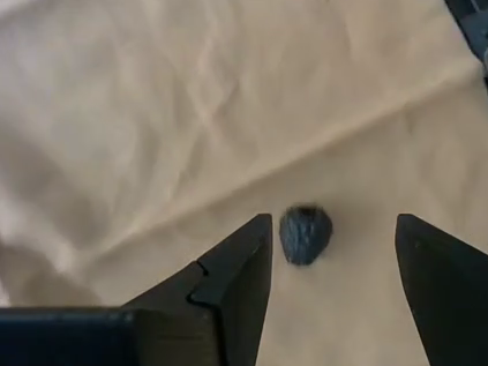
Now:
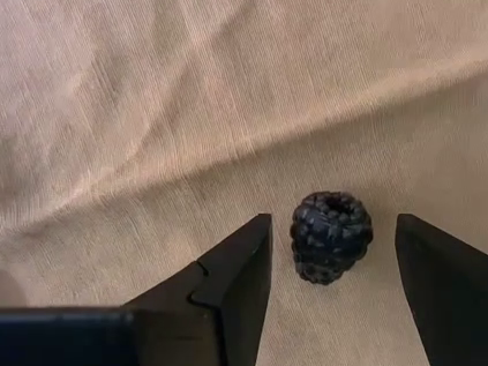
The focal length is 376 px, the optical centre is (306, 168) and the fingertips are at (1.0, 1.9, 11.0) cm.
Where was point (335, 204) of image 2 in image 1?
[304, 210]
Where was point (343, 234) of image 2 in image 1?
[310, 228]
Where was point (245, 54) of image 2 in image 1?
[236, 124]
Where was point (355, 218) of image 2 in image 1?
[319, 217]
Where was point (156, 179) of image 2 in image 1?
[186, 212]
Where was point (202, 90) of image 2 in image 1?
[211, 150]
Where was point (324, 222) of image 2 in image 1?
[298, 222]
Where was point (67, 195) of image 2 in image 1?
[128, 230]
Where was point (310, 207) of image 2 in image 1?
[289, 214]
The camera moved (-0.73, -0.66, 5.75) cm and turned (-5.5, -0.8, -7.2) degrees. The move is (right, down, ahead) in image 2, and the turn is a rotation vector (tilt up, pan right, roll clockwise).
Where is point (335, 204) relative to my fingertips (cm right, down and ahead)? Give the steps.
Match in image 1: (304, 210)
Lens distortion: small
Without the rotation = (304, 210) rotated by (5.5, 0.8, 7.2) degrees = (306, 174)
Disparity in y = 174 − 204 = -30 px
Pixels from centre = 174 − 168 = 6 px
Depth = (focal length × move down − pixels from centre × move ahead) ÷ disparity = (376 × (-0.66) − 6 × 5.75) ÷ (-30) = (-248.16 − 34.5) ÷ (-30) = -282.66 ÷ (-30) = 9.4 cm
Right of the camera = (x − centre x) × depth ÷ focal length = (335 − 306) × 9.4 ÷ 376 = 0.7 cm
Down from the camera = (y − centre y) × depth ÷ focal length = (204 − 168) × 9.4 ÷ 376 = 0.9 cm
From the fingertips = (right, down, depth) − fingertips = (0.7, 0.9, 9.4) − (1.0, 1.9, 11.0) = (-0.3, -1.0, -1.6) cm
Between the fingers? maybe
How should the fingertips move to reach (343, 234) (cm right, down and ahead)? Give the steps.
Match in image 1: (310, 228)
Lens distortion: small
Without the rotation = (310, 228) rotated by (5.5, 0.8, 7.2) degrees = (310, 192)
Disparity in y = 192 − 234 = -42 px
Pixels from centre = 192 − 168 = 24 px
Depth = (focal length × move down − pixels from centre × move ahead) ÷ disparity = (376 × (-0.66) − 24 × 5.75) ÷ (-42) = (-248.16 − 138) ÷ (-42) = -386.16 ÷ (-42) = 9.2 cm
Right of the camera = (x − centre x) × depth ÷ focal length = (343 − 306) × 9.2 ÷ 376 = 0.9 cm
Down from the camera = (y − centre y) × depth ÷ focal length = (234 − 168) × 9.2 ÷ 376 = 1.6 cm
From the fingertips = (right, down, depth) − fingertips = (0.9, 1.6, 9.2) − (1.0, 1.9, 11.0) = (-0.1, -0.3, -1.8) cm
Between the fingers? yes
